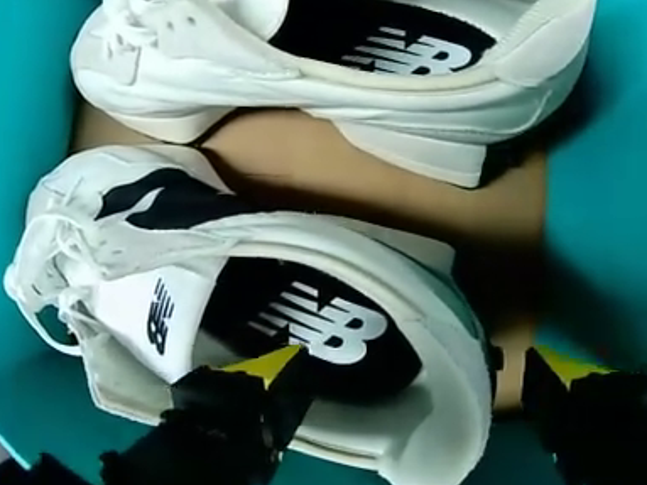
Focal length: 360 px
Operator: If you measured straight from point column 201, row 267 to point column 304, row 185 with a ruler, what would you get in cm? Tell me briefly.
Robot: The distance is about 9.4 centimeters.
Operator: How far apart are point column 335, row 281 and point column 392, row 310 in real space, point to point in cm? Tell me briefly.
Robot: Around 5.0 centimeters.
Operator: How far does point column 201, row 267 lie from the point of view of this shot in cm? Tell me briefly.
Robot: Maybe 11.5 centimeters.
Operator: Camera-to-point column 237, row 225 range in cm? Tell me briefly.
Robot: Maybe 11.4 centimeters.
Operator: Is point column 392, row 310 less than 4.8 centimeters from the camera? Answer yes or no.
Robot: no
